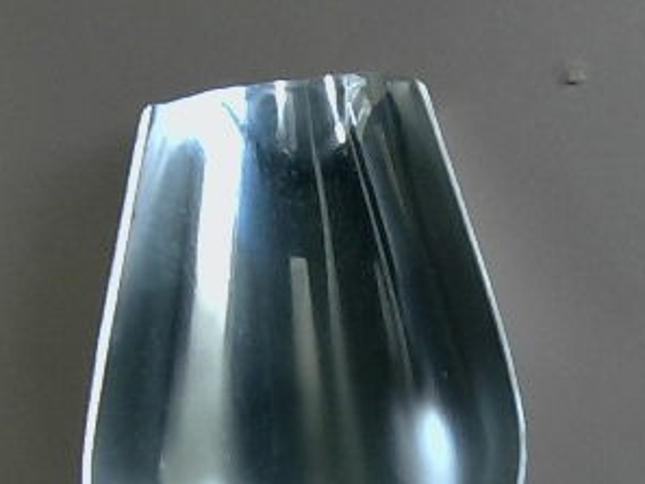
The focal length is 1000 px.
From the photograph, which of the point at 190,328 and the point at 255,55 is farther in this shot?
the point at 255,55

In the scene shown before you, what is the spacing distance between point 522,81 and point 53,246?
0.438 ft

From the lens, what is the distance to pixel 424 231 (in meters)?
0.251

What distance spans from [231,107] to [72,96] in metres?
0.050

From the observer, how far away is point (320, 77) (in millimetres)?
275

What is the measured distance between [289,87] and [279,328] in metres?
0.062

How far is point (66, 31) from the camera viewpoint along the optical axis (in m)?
0.290

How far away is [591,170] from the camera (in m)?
0.260

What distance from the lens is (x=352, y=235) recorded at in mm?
256

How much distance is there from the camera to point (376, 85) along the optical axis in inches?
10.32

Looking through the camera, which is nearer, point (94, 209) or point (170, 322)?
point (170, 322)

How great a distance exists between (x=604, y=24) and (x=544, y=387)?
97mm

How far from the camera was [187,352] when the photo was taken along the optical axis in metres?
0.255

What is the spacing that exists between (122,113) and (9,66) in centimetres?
3.5

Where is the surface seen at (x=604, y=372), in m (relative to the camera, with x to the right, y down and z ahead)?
(0.073, 0.033, 0.252)

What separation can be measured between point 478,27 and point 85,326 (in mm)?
132

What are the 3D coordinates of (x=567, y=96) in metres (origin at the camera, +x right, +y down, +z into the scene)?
(0.064, -0.038, 0.264)

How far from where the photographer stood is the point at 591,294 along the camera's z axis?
0.255 metres

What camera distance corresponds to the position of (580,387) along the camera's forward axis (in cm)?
25.2

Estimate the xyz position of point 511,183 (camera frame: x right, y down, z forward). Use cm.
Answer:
(5.0, -1.6, 26.3)

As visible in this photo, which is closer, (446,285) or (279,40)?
(446,285)
